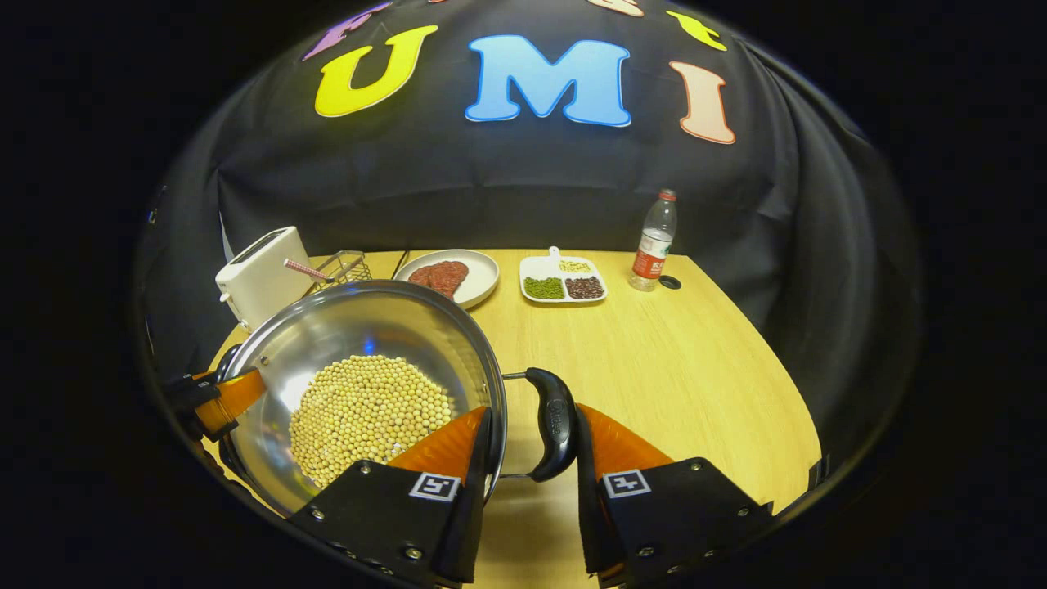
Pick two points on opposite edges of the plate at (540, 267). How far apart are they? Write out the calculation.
Actual span ≈ 16.3 cm
Edges: (519, 274), (600, 274)
Span in pixels = 600 − 519 = 81 px
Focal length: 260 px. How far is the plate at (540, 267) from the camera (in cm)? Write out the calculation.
Distance = focal length × actual span / span in pixels = 260 × 16.3 / 81 = 52.3 cm
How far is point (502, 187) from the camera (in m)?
0.521
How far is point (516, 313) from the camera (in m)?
0.433
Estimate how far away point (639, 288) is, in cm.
49.4
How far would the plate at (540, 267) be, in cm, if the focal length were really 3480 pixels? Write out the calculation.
Distance = focal length × actual span / span in pixels = 3480 × 16.3 / 81 = 700.3 cm
